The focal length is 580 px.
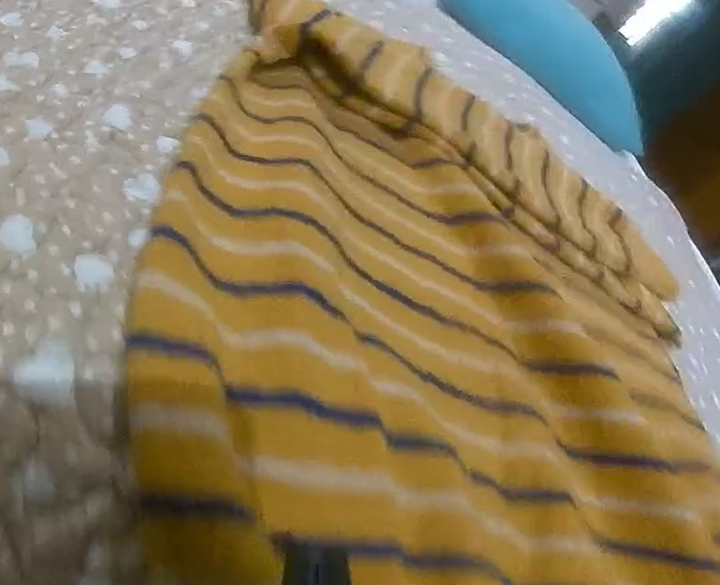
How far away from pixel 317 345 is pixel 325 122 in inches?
6.00

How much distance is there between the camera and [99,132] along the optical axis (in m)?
0.206

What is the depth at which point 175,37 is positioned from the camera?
29.2 cm

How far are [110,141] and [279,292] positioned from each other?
96 millimetres

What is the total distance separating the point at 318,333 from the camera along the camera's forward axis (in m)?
0.186

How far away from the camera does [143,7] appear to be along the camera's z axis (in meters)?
0.295

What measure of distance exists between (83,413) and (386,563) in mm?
95

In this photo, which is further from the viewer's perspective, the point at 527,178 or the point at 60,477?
the point at 527,178

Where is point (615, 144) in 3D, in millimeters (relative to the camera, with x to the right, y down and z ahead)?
(419, -261, 868)

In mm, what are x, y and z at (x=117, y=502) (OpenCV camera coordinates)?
(-60, 50, 126)

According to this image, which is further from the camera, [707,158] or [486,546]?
[707,158]

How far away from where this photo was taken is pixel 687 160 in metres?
2.656

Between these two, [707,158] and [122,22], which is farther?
[707,158]

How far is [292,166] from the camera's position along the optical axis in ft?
0.776

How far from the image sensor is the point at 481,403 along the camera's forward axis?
230 mm

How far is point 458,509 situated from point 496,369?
88mm

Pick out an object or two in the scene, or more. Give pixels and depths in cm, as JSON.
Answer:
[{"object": "yellow knit sweater", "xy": [415, 384], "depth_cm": 21.1}, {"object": "blue pillow", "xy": [548, 39], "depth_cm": 80.3}]

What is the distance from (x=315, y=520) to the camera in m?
0.148
